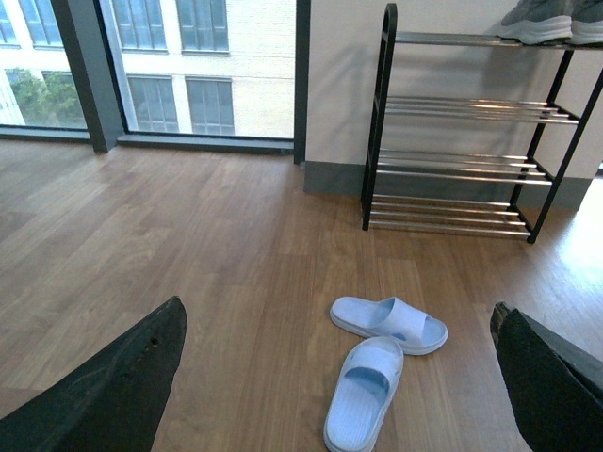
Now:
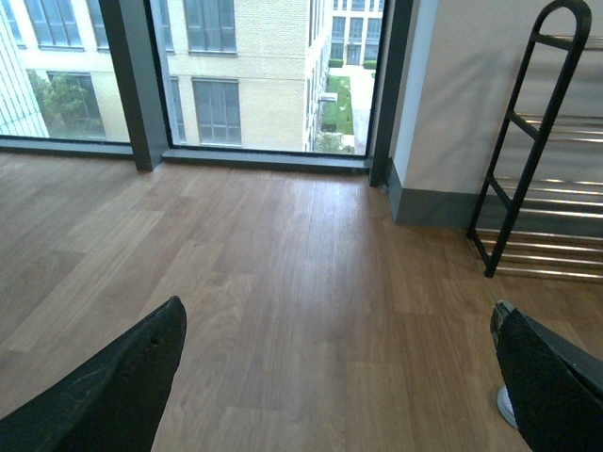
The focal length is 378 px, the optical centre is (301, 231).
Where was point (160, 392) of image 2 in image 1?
on the gripper
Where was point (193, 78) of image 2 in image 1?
[186, 77]
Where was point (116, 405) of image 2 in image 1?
on the gripper
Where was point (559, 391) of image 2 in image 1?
on the gripper
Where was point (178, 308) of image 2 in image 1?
on the gripper
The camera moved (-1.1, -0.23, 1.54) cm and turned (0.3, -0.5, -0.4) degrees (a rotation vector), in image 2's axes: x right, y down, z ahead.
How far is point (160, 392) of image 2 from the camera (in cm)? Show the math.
Match in image 1: it moves with the camera, so can't triangulate
Estimated depth: about 8.6 cm
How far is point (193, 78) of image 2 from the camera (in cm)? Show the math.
Match in image 1: (186, 77)
Lens distortion: small
Corrected for the turn = (186, 77) rotated by (-0.3, 0.5, 0.4) degrees = (191, 79)
Shift in x = 191 - 193 = -2 px, too small to triangulate
Estimated depth: about 139.2 cm
